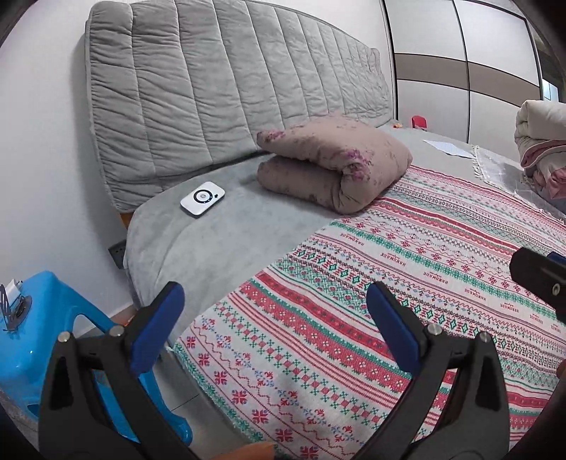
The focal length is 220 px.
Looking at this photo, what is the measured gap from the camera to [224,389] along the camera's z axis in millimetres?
179

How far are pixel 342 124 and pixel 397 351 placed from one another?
18.71 inches

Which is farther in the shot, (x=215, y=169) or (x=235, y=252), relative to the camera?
(x=215, y=169)

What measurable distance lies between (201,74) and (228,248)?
1.606 ft

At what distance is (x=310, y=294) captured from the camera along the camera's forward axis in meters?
0.26

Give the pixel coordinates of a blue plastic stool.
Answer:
[46, 340]

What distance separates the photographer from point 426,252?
0.28m

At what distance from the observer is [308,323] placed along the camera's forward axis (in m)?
0.23

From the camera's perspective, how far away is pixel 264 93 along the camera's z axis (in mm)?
610

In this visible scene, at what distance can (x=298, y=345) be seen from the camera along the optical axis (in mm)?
206

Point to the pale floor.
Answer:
[198,418]

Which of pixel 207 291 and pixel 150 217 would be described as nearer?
pixel 207 291

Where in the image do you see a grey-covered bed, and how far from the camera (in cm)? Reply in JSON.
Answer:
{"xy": [226, 244], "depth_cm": 37.1}

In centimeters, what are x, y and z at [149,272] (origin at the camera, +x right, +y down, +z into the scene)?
(-22.5, 7.9, 33.6)

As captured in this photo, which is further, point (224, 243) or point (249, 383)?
point (224, 243)

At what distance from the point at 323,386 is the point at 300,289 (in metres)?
0.13

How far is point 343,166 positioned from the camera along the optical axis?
0.37m

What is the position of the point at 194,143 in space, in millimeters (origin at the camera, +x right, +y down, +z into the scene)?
(-214, -223, 511)

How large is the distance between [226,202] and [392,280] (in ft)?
1.27

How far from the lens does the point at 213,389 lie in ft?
0.60
